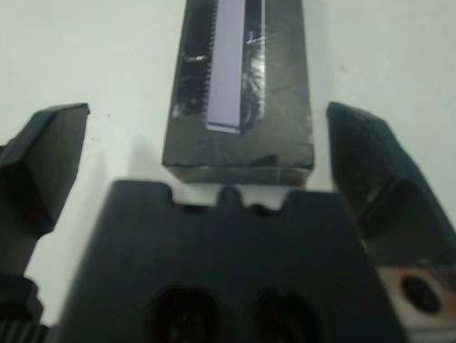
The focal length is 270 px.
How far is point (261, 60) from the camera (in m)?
0.104
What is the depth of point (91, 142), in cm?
13.9
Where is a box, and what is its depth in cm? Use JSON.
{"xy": [239, 128], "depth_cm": 9.6}
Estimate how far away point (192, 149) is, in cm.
9.7
